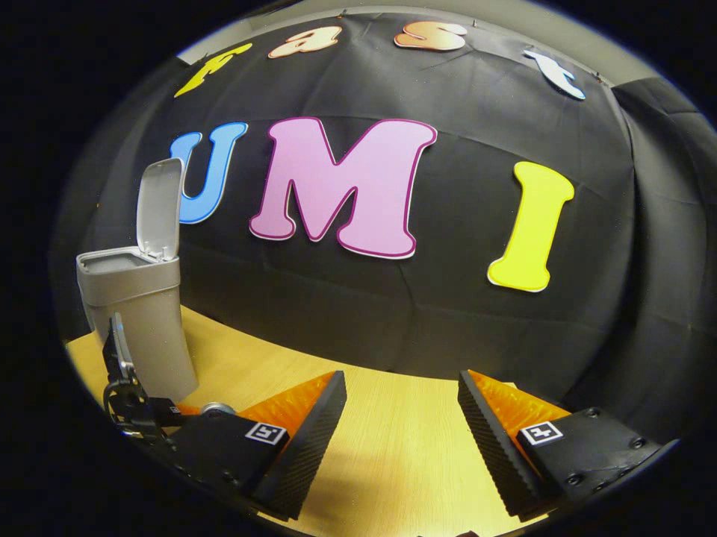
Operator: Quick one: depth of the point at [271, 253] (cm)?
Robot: 50.5 centimeters
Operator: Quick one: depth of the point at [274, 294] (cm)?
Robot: 53.7 centimeters
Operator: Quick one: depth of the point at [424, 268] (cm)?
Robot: 44.0 centimeters
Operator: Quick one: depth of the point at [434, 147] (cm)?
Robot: 37.9 centimeters
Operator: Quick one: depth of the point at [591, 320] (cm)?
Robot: 38.1 centimeters
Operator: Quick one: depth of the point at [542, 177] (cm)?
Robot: 34.4 centimeters
